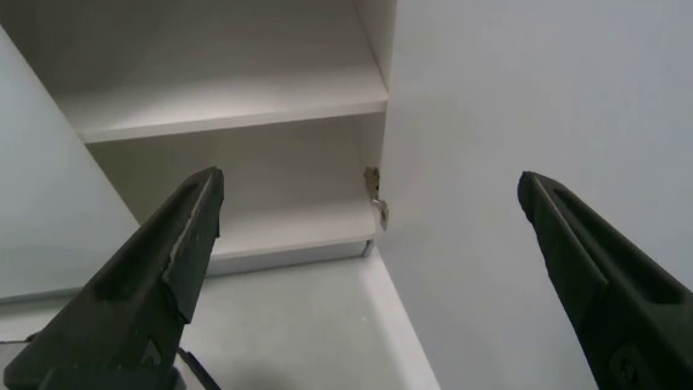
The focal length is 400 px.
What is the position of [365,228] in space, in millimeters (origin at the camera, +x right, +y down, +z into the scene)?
(32, 57, 671)

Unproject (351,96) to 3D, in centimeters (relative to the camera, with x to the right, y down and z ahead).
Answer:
(0.5, -11.8, 47.7)

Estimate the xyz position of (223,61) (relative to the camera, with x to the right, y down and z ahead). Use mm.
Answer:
(-163, -176, 520)

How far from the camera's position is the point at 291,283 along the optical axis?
0.730m

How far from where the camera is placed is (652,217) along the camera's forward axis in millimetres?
178

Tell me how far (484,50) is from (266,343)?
1.892ft

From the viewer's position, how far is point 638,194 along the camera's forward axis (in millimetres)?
181

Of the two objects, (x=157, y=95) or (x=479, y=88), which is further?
(x=157, y=95)

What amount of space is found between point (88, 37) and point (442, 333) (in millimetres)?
611

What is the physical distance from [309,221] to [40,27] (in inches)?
19.04

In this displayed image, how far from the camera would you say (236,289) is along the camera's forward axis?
72.3 cm

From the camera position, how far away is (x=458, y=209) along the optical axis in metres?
0.357

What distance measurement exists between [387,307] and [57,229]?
515mm

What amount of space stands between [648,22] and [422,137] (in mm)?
243

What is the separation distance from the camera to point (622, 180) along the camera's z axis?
18.8cm

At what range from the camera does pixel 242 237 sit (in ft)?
2.174

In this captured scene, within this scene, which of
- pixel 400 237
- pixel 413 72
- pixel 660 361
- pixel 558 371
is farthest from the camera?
pixel 400 237

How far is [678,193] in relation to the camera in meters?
0.164

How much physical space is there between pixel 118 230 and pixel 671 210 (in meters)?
0.592

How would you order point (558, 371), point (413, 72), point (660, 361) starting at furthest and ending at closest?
point (413, 72) → point (558, 371) → point (660, 361)

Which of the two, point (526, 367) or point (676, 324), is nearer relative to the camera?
point (676, 324)

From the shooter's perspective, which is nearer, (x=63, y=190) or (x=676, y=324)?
(x=676, y=324)

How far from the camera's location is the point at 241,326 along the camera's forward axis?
26.87 inches
